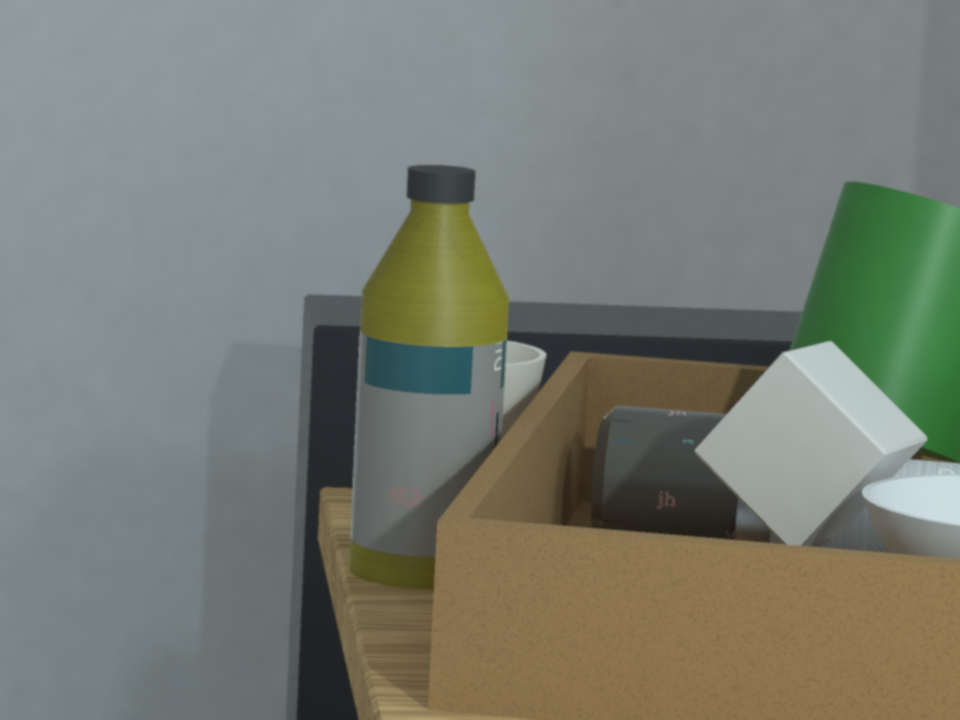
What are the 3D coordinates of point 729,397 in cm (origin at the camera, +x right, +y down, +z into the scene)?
(12.1, 1.8, 177.3)

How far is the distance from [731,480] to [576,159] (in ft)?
8.82

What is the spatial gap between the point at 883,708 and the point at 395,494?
11.69 inches

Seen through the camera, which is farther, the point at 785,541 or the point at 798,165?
the point at 798,165

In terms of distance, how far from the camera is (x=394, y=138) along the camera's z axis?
4.14 meters

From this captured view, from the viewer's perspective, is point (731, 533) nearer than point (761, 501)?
No

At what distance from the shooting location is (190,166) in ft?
13.41

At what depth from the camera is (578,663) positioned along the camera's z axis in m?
1.40

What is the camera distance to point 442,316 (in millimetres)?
1587

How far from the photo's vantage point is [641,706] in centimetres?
140.2

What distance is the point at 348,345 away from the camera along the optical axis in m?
3.41

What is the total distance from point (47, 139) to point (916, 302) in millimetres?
2501

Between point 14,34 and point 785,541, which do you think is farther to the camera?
point 14,34

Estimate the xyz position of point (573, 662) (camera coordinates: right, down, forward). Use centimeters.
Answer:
(3.6, 11.6, 140.4)

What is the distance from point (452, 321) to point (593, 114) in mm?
2625

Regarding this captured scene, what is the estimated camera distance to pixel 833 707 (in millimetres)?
1391

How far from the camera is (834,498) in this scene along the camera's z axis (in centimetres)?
150.8
